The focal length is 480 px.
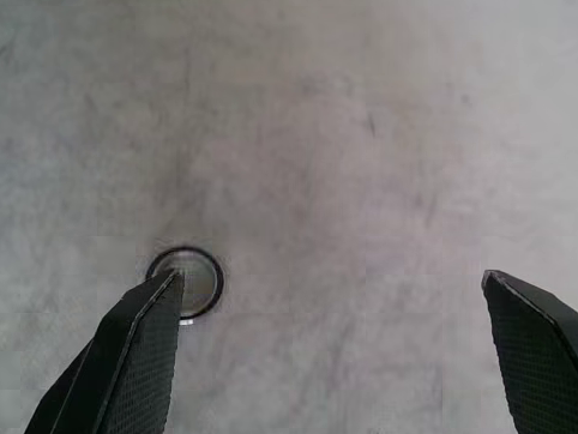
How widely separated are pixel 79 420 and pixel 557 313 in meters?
0.077

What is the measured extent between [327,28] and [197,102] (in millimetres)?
55

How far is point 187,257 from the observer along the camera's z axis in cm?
12.3

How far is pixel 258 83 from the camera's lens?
0.148 meters

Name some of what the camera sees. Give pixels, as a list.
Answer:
- small dark ring [187,282]

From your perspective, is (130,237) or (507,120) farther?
(507,120)

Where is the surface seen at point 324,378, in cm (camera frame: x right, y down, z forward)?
(0.9, 4.1, 12.0)

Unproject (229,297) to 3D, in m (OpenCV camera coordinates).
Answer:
(-0.015, 0.021, 0.122)

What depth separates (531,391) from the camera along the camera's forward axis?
83 mm

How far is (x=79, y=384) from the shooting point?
68 mm

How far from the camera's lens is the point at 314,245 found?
13.1 cm

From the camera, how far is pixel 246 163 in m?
0.136

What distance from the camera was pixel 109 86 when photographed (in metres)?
0.138

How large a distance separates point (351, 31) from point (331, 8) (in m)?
0.012

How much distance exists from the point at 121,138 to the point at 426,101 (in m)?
0.096

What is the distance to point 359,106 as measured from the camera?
15.0 cm

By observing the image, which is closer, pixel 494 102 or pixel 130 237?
pixel 130 237

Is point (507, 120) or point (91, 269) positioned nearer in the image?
point (91, 269)
